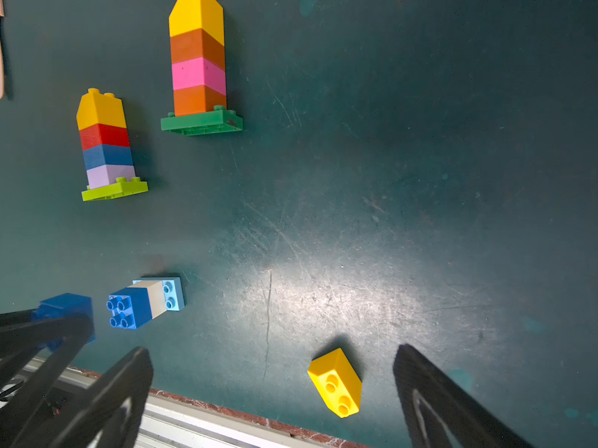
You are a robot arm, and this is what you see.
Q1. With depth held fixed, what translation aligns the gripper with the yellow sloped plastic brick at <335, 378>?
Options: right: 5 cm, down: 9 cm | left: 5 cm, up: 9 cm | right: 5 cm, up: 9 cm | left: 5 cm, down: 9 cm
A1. right: 5 cm, down: 9 cm

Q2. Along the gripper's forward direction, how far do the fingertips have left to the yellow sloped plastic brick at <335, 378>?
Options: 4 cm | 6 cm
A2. 6 cm

